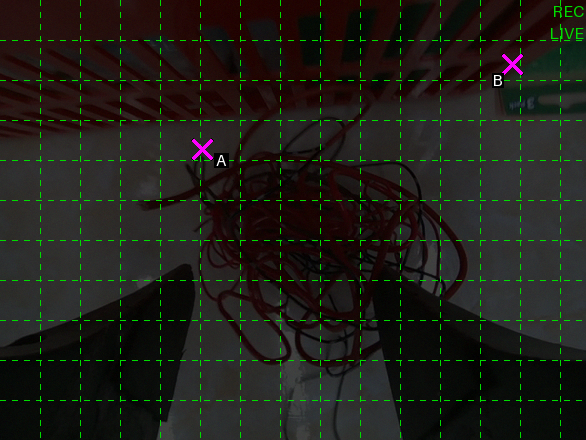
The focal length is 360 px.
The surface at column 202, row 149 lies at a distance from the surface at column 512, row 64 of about 0.163 m.
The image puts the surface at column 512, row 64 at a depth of 0.146 m.
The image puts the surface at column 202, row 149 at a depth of 0.217 m.
